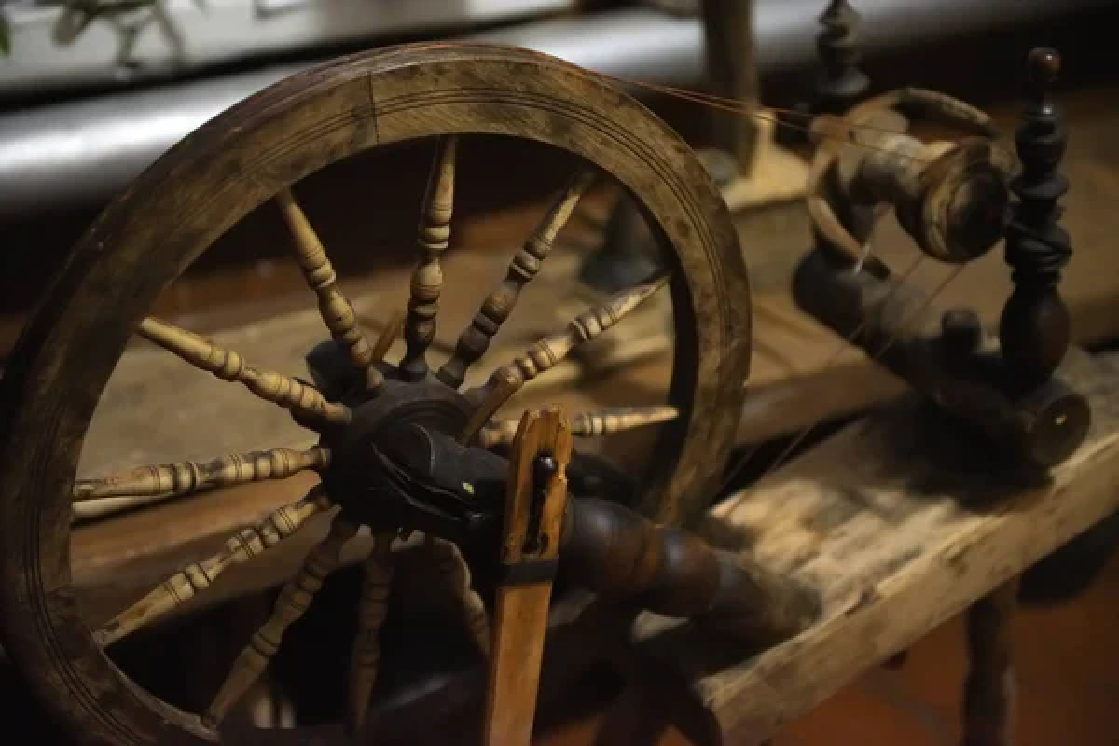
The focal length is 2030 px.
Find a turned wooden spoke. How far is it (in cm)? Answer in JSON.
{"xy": [202, 474], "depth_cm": 110.5}
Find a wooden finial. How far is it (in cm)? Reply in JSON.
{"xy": [1037, 232], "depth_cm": 130.6}
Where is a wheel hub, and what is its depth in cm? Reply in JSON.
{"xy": [386, 437], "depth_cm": 112.9}
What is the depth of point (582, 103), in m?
1.13
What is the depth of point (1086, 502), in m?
1.45
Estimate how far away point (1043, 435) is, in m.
1.37
